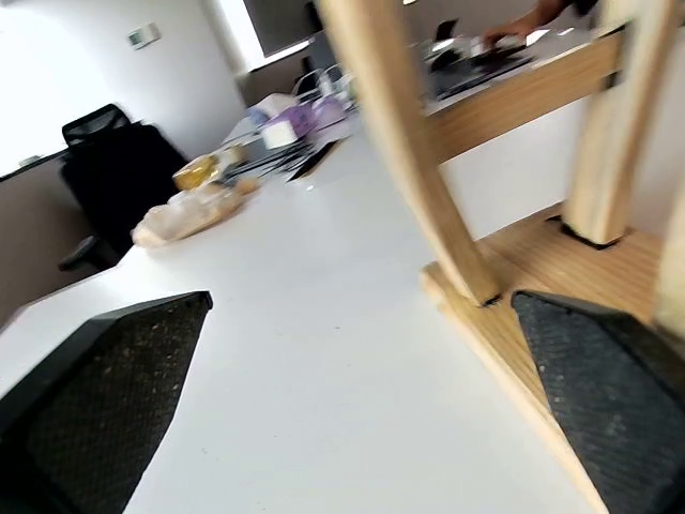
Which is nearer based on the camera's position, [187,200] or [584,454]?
[584,454]

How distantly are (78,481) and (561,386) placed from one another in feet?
0.313

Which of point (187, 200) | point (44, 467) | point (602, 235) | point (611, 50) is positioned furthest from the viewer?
point (187, 200)

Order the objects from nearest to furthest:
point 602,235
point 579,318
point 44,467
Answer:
point 44,467
point 579,318
point 602,235

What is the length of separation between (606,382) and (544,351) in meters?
0.019

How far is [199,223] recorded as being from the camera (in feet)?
2.042

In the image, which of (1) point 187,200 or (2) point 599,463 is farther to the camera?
(1) point 187,200

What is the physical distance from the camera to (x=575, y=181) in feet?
0.695

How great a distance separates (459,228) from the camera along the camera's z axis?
18.2 cm

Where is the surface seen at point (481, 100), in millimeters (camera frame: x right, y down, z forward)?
(62, -85, 155)

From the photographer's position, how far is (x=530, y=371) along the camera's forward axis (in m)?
0.171

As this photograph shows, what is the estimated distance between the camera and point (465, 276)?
0.201 m

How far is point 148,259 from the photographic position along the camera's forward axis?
63.3 cm

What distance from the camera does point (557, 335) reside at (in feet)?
0.248

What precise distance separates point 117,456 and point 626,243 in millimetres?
278

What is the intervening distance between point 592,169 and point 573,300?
16.7 cm

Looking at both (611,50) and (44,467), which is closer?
(44,467)

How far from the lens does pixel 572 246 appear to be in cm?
22.9

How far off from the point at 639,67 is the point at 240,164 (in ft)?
3.052

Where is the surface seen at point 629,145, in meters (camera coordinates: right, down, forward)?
(0.152, -0.072, 0.176)

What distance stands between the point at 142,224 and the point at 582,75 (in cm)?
70.3

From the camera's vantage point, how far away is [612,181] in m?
0.190

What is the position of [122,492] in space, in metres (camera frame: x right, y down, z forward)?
(-0.044, 0.041, 0.062)
